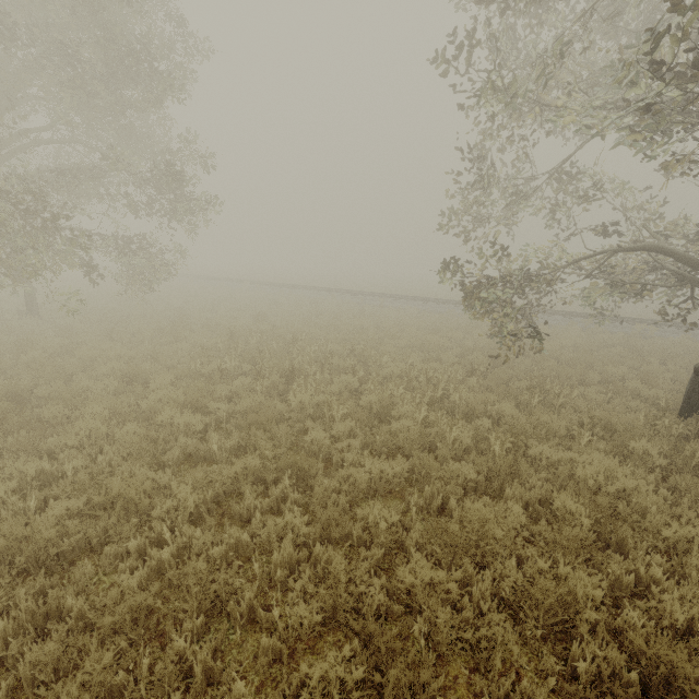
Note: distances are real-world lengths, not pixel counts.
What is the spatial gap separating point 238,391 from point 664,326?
23.0 meters

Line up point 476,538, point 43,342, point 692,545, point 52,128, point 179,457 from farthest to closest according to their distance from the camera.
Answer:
point 52,128, point 43,342, point 179,457, point 692,545, point 476,538

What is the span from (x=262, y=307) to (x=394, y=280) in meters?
31.2

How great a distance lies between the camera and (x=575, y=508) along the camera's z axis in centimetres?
455

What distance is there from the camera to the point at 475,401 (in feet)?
26.9

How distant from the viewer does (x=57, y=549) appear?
13.2 feet

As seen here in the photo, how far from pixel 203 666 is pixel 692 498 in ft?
22.6

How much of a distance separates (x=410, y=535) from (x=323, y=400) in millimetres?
3912

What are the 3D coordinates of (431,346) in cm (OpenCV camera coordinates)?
(310, -10, 1314)

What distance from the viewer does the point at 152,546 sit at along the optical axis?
422cm

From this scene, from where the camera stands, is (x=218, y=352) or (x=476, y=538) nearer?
(x=476, y=538)

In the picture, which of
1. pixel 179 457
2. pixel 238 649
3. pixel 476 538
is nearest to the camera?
pixel 238 649

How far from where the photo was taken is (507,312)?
998cm

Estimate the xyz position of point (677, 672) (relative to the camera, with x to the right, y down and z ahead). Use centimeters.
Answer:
(265, 261, 283)

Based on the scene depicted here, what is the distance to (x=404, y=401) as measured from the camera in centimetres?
753

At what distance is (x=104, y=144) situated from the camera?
1756cm

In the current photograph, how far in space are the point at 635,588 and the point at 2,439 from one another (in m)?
9.50

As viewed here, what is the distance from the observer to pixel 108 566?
3.99 metres

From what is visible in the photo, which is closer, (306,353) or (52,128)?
(306,353)

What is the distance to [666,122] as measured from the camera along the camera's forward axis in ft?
17.8

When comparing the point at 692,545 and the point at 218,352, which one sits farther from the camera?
the point at 218,352

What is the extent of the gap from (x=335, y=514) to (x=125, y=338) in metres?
11.3

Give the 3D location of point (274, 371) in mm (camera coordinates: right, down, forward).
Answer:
(-1940, 581, 9062)
